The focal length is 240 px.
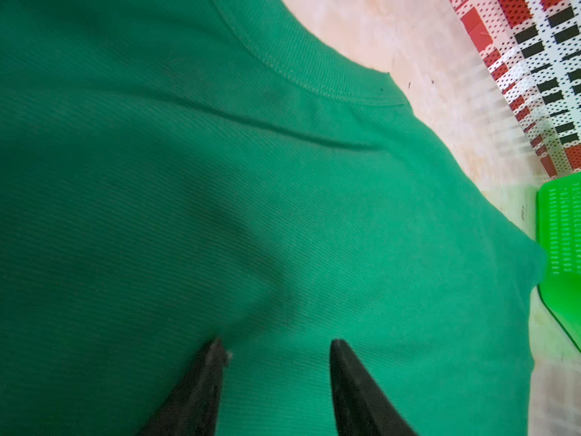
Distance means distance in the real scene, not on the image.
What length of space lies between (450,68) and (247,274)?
0.319m

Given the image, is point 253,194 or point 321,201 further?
point 321,201

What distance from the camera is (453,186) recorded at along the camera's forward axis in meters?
0.220

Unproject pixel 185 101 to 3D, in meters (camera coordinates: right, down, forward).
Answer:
(-0.043, -0.045, 0.097)

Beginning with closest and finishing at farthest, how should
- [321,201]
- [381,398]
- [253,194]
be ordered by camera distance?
1. [381,398]
2. [253,194]
3. [321,201]

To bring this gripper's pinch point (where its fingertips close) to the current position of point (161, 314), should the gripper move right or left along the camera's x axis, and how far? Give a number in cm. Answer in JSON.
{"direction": "left", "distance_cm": 4.0}

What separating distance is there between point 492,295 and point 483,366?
0.063m

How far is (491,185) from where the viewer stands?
1.031ft

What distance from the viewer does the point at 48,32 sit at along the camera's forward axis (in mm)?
73

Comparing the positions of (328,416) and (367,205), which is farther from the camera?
(367,205)

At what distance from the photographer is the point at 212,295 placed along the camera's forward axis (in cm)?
9.6

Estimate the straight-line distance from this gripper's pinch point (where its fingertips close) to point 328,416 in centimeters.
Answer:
5.1

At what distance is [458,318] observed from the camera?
0.203 m

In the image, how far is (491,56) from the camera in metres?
0.410

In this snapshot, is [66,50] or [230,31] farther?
[230,31]

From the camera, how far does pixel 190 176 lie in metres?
0.095

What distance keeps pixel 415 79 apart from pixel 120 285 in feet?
0.887

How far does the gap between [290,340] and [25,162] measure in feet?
0.372

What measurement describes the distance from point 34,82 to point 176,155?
4.5 centimetres

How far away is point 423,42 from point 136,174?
0.953 feet

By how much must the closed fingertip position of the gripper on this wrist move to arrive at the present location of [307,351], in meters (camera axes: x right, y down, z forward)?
(0.015, 0.008, 0.022)

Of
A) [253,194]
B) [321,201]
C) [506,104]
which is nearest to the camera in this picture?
[253,194]

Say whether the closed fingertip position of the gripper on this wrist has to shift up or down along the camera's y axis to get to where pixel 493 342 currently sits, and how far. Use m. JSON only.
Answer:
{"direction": "down", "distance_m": 0.058}

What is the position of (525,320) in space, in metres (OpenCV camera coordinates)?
(0.270, 0.111, 0.304)

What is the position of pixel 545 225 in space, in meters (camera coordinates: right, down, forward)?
(0.386, 0.010, 0.399)

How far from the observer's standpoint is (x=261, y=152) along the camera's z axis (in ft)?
0.368

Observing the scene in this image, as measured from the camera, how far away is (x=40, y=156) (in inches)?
2.77
